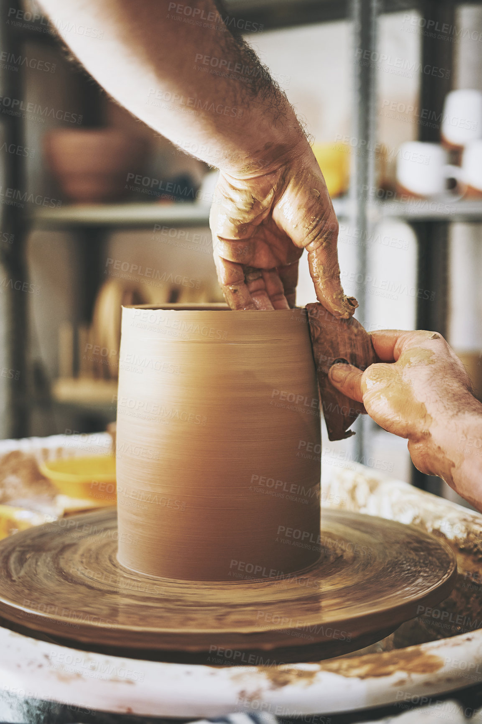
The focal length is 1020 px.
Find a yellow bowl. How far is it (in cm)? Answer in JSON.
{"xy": [84, 477], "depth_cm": 108.0}
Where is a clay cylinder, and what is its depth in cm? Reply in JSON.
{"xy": [216, 444], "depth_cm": 74.9}
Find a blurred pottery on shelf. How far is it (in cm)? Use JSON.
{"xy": [93, 161], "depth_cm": 167.3}
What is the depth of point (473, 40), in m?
1.50
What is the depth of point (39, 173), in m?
1.78
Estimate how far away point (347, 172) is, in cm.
147.3
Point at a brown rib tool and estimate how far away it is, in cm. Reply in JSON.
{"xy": [332, 351], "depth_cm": 80.0}
